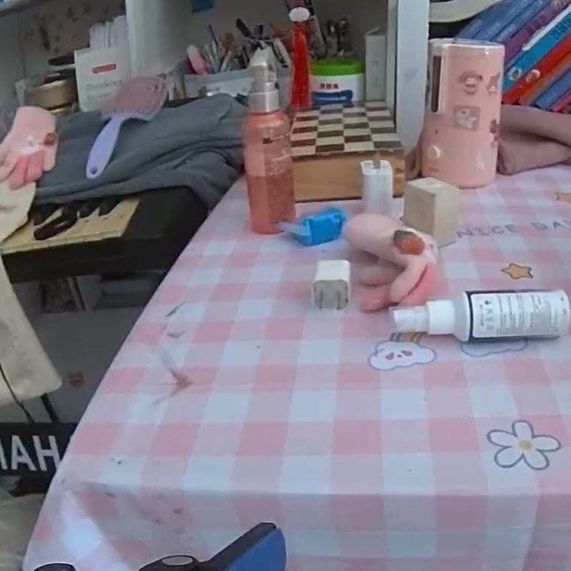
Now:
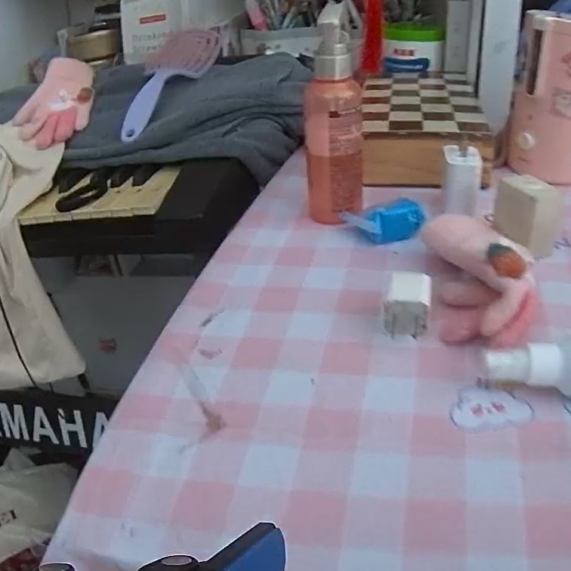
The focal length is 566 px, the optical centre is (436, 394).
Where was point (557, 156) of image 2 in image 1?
[461, 163]
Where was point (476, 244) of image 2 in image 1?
[386, 233]
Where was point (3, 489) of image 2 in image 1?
out of view
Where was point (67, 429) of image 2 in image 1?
[43, 455]
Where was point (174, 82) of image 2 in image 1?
[129, 125]
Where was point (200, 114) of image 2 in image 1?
[154, 150]
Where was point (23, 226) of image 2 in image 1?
[5, 255]
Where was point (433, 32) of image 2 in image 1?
[355, 66]
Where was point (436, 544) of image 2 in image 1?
[357, 449]
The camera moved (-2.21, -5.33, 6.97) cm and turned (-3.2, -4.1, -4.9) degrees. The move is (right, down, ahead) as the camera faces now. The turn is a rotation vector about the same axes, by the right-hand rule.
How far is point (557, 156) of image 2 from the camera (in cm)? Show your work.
Same point in image 1: (461, 163)
Lens distortion: too large to triangulate
Depth ~ 48.6 cm
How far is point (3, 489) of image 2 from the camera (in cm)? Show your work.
Same point in image 1: out of view, so can't triangulate
Depth ~ 81.5 cm
